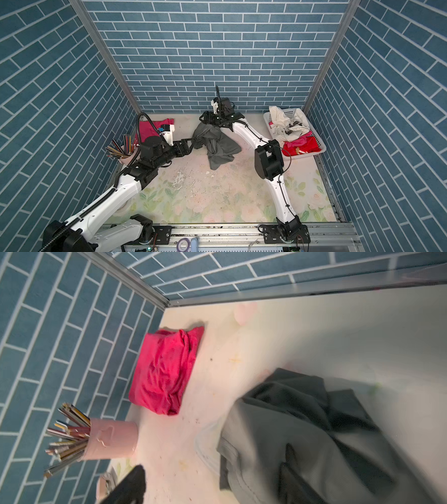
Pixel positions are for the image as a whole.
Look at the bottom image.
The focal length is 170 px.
Counting only the direction the gripper points, the hot pink t-shirt near (164, 371) is ahead of the jaw tips by 30 cm.
The TCP must translate sideways to align with the hot pink t-shirt near (164, 371), by 10 cm to the left.
